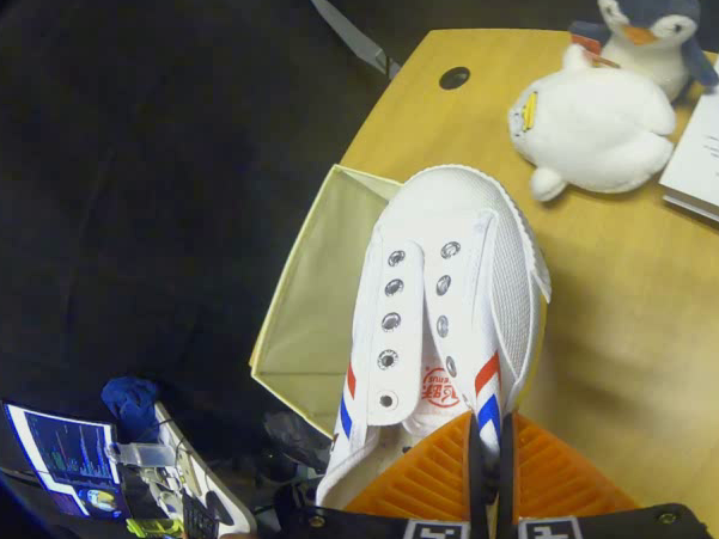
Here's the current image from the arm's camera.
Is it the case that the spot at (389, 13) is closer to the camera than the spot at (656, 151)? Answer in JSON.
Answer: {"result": false}
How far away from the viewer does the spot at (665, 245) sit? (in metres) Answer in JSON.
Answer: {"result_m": 0.321}
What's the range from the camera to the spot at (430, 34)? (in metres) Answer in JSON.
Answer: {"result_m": 0.699}
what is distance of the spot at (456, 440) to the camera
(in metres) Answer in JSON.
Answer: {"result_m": 0.116}
